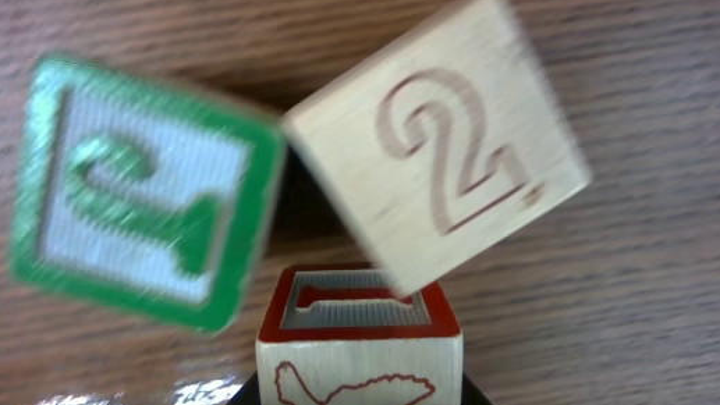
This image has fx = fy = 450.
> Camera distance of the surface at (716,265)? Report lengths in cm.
Its depth is about 9.8 cm.
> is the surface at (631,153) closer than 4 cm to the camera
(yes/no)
no
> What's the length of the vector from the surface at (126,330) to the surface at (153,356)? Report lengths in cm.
Close to 0.8 cm.
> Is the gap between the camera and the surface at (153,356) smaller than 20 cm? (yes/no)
yes
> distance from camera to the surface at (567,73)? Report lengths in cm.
8.7 cm from the camera.
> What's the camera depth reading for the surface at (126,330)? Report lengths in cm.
I'd say 9.2 cm.
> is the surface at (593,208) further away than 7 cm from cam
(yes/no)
yes
